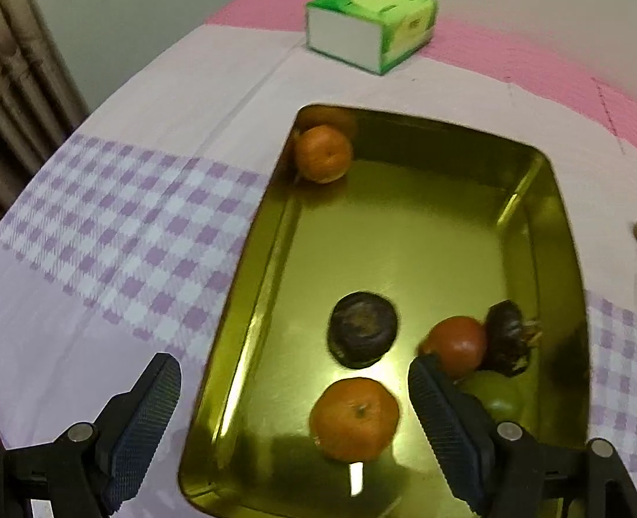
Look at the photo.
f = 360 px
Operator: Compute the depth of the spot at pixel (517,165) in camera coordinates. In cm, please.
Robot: Approximately 22.1 cm.
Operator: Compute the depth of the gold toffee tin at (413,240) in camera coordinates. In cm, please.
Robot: Approximately 22.3 cm.
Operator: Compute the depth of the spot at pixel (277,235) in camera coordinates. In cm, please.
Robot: Approximately 21.7 cm.
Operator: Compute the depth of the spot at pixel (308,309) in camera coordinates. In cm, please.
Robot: Approximately 20.0 cm.
